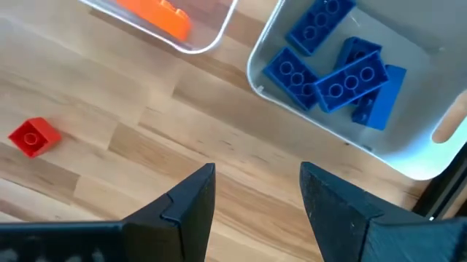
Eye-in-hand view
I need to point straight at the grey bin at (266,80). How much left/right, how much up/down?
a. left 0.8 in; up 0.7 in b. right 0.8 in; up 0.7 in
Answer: b
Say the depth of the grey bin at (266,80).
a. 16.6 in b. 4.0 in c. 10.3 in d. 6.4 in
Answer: c
